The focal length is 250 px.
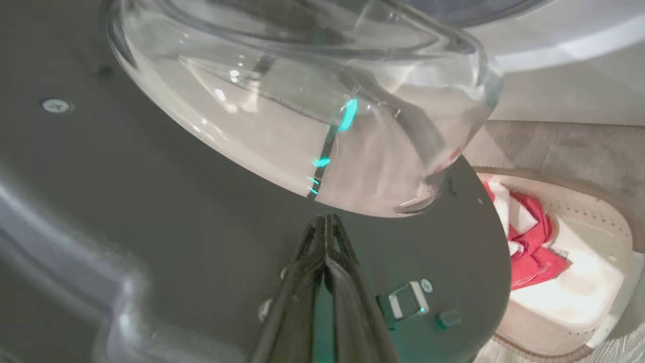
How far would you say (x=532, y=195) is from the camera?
42.0 cm

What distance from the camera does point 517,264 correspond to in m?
0.415

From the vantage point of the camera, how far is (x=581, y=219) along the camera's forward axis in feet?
1.281

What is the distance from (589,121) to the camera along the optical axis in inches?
14.67

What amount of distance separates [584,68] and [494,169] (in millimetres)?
183

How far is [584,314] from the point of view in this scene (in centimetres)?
36.1

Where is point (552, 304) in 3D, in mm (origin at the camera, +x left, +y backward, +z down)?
(-391, -399, 207)

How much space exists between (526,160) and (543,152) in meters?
0.033

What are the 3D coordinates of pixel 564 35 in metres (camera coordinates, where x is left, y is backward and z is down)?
(-0.257, -0.244, -0.156)

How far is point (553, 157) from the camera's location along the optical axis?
45.8 centimetres

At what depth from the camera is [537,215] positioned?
16.43 inches

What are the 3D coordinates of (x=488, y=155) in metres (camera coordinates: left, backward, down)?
(-0.391, -0.572, -0.065)

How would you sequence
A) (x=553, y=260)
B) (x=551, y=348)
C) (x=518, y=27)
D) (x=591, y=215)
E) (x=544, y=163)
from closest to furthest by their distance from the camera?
(x=518, y=27) → (x=551, y=348) → (x=591, y=215) → (x=553, y=260) → (x=544, y=163)

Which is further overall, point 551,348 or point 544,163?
point 544,163

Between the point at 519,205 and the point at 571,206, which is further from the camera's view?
the point at 519,205

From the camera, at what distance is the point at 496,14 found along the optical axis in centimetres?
26.3

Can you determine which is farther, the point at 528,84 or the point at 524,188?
the point at 524,188

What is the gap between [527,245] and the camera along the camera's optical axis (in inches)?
16.38

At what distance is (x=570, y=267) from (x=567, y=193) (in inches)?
6.12

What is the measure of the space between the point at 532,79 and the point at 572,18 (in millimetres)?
117

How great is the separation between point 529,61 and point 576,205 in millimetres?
231

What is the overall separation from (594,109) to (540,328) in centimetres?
33.7

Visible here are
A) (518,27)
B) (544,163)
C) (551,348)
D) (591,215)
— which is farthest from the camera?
(544,163)
